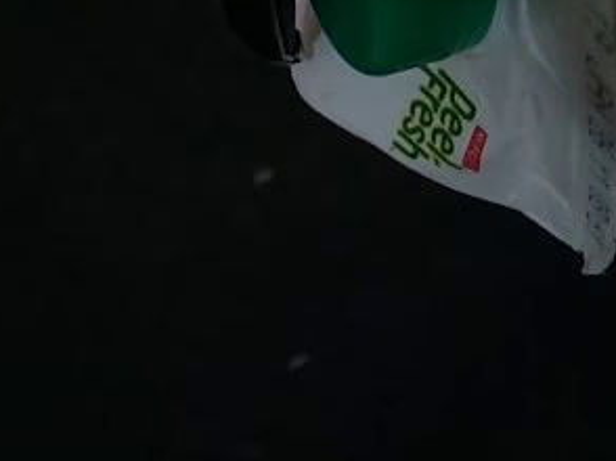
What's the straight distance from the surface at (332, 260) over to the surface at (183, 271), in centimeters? About 10.0 centimeters, straight-line.
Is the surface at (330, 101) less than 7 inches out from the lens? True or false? True.
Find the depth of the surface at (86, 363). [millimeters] About 572 millimeters from the camera.
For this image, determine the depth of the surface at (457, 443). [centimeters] 53.8 centimeters.
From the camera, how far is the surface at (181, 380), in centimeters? The camera is 56.2 centimeters from the surface at (181, 380).
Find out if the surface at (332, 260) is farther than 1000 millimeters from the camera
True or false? False.
